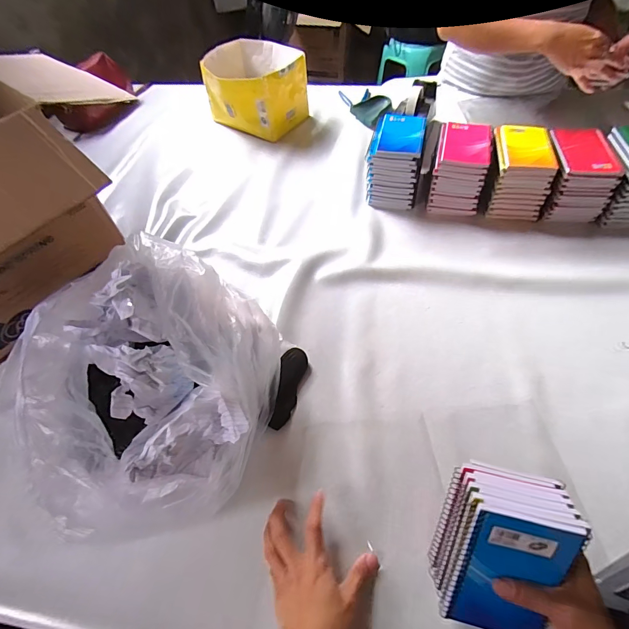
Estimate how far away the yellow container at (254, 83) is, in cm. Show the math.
Edges: (202, 81), (307, 81)
Real size ≈ 26.5 cm
Size in the image = 307 − 202 = 105 px
Focal length ≈ 370 px
Depth = focal length × real size / size in the image = 370 × 26.5 / 105 = 93.4 cm
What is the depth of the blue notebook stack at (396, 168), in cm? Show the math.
Edges: (401, 114), (386, 210)
Real size ≈ 19.6 cm
Size in the image = √((401 − 386)² + (210 − 114)²) = 97 px
Depth = focal length × real size / size in the image = 370 × 19.6 / 97 = 74.8 cm
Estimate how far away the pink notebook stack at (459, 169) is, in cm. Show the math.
Edges: (469, 124), (452, 216)
Real size ≈ 18.4 cm
Size in the image = √((469 − 452)² + (216 − 124)²) = 94 px
Depth = focal length × real size / size in the image = 370 × 18.4 / 94 = 72.4 cm
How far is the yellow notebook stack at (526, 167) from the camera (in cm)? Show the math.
Edges: (521, 125), (521, 221)
Real size ≈ 18.2 cm
Size in the image = 221 − 125 = 96 px
Depth = focal length × real size / size in the image = 370 × 18.2 / 96 = 70.1 cm
